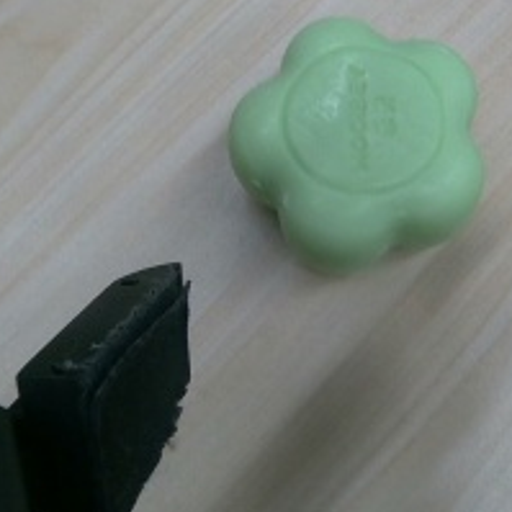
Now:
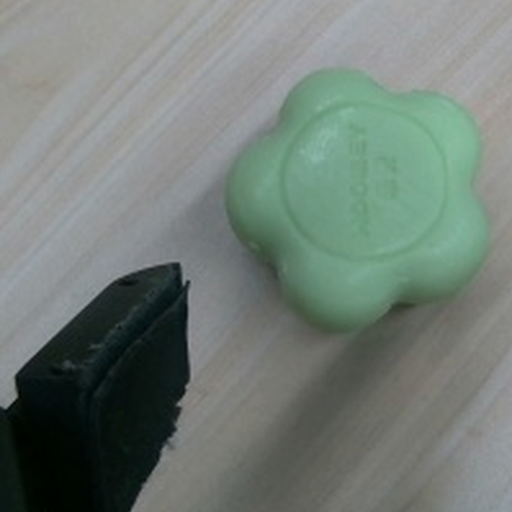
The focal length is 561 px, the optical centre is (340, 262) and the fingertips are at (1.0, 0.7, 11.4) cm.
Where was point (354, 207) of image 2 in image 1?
[353, 143]
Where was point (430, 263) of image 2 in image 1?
[427, 198]
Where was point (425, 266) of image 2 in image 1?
[422, 200]
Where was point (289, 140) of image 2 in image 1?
[292, 80]
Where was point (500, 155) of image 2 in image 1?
[496, 113]
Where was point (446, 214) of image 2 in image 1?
[442, 152]
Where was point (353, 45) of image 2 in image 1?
[354, 9]
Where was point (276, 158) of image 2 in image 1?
[279, 96]
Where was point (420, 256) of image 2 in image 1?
[417, 190]
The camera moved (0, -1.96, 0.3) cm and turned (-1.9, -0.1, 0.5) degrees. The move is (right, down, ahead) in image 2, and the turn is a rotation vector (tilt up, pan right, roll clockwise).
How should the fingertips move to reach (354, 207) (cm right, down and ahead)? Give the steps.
Same point in image 1: (353, 143)
Lens distortion: small
With the camera's turn undone = (353, 143) rotated by (1.9, 0.1, -0.5) degrees = (353, 123)
Shift in y = 123 - 207 = -84 px
Pixels from centre = 123 - 262 = -139 px
Depth = (focal length * move down - pixels from centre * move ahead) / shift = (561 * (-1.96) - (-139) * 0.3) / (-84) = (-1099.56 - (-41.7)) / (-84) = -1057.86 / (-84) = 12.6 cm
Right of the camera = (x - centre x) * depth / focal length = (354 - 340) * 12.6 / 561 = 0.3 cm
Down from the camera = (y - centre y) * depth / focal length = (207 - 262) * 12.6 / 561 = -1.2 cm
Offset = (right, down, depth) - fingertips = (0.3, -1.2, 12.6) - (1.0, 0.7, 11.4) = (-0.7, -1.9, 1.2) cm
If I closed now, would that point be between the fingertips? no
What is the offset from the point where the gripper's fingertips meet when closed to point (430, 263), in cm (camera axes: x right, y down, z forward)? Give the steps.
Same point in image 1: (427, 198)
Lens distortion: small
With the camera's turn undone = (427, 198) rotated by (1.9, 0.1, -0.5) degrees = (428, 178)
Shift in y = 178 - 263 = -85 px
Pixels from centre = 178 - 262 = -84 px
Depth = (focal length * move down - pixels from centre * move ahead) / shift = (561 * (-1.96) - (-84) * 0.3) / (-85) = (-1099.56 - (-25.2)) / (-85) = -1074.36 / (-85) = 12.6 cm
Right of the camera = (x - centre x) * depth / focal length = (430 - 340) * 12.6 / 561 = 2.0 cm
Down from the camera = (y - centre y) * depth / focal length = (263 - 262) * 12.6 / 561 = 0.0 cm
Offset = (right, down, depth) - fingertips = (2.0, 0.0, 12.6) - (1.0, 0.7, 11.4) = (1.0, -0.7, 1.2) cm
If I closed now, would that point be between the fingertips? maybe
